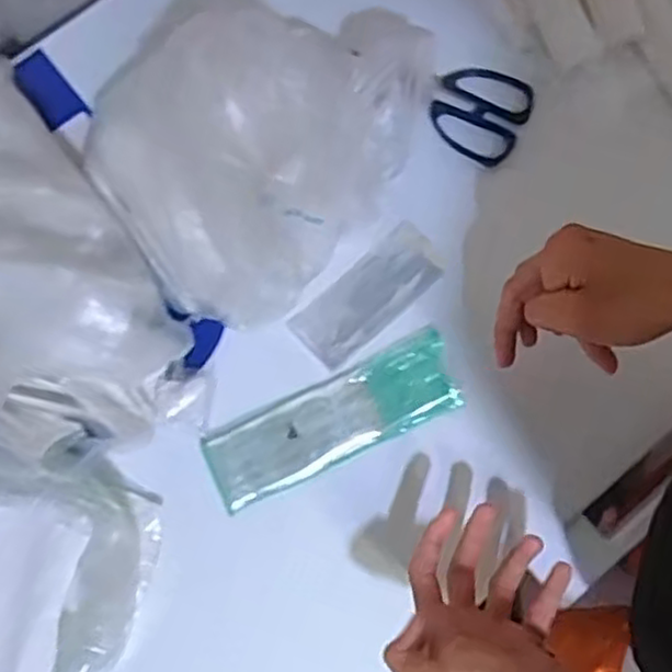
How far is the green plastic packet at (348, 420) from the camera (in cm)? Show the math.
Endpoints: (212, 478), (445, 366)
Physical span ≈ 19.5 cm
Apparent span = √((445 - 212)² + (478 - 366)²) = 259 px
Focal length ≈ 770 px
Depth = focal length × physical span / apparent span = 770 × 19.5 / 259 = 58.0 cm
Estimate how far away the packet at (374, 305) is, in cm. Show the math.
Endpoints: (307, 349), (429, 243)
Physical span ≈ 12.8 cm
Apparent span = √((429 - 307)² + (349 - 243)²) = 162 px
Depth = focal length × physical span / apparent span = 770 × 12.8 / 162 = 60.8 cm
